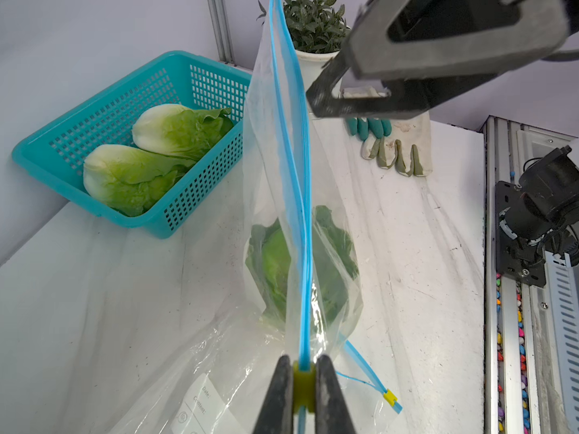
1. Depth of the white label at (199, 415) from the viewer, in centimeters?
About 33.4cm
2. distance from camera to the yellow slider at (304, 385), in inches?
About 3.2in
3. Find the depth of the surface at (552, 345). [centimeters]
About 36.3cm
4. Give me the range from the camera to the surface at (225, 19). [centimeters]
About 72.8cm
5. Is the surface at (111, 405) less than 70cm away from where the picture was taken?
Yes
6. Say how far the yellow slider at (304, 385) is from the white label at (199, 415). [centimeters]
About 32.7cm
